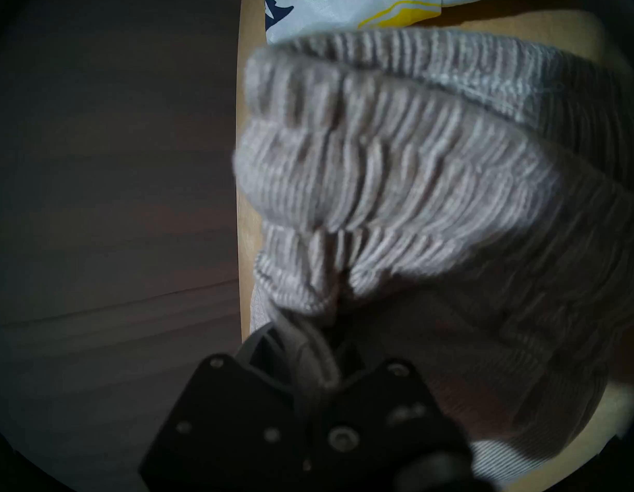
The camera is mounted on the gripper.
- From the camera, how far is the surface at x=361, y=354, in inches? Tell me briefly.
- 3.3 in from the camera.
- Check: the surface at x=482, y=66 nearer than 5.9 in to camera?
- Yes.
- Let me know whether the surface at x=530, y=145 is farther from the camera than 1 in.
- Yes.
- What's the depth to the surface at x=101, y=367, in inches? Tell me briefly.
- That's 29.3 in.
- In the actual world, the surface at x=361, y=354 is how far from the surface at x=516, y=87, in inches? Tell me briefly.
- Close to 4.1 in.
- Give me the depth of the surface at x=515, y=51. (Unit: inches) Tell me briefly.
- Looks like 2.6 in.
- Is the surface at x=516, y=87 at less than 4.8 in from the camera?
- Yes.
